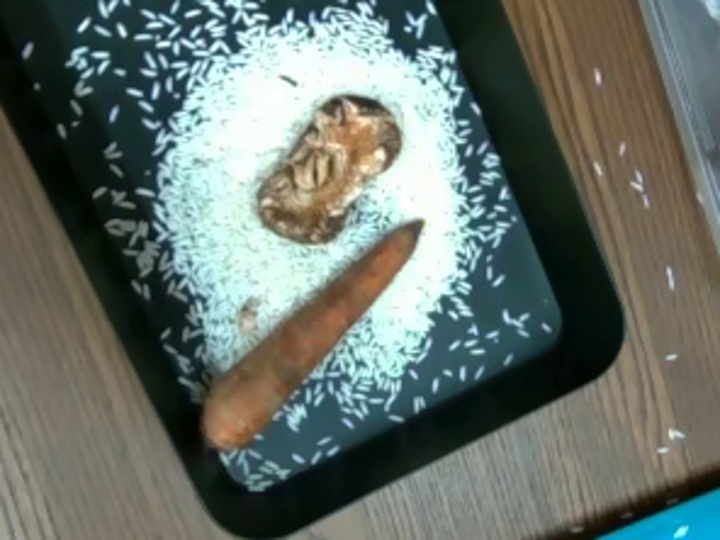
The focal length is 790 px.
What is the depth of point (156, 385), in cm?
30.7
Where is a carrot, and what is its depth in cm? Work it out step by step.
Position in the image: (249, 395)
Edges: (207, 437), (422, 222)
Size in the image = sqrt((422 - 207)^2 + (437 - 222)^2) = 304 px
Actual size: about 12.5 cm
Depth = focal length * actual size / size in the image = 790 * 12.5 / 304 = 32.5 cm
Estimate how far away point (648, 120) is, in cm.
36.6
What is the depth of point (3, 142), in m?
0.31
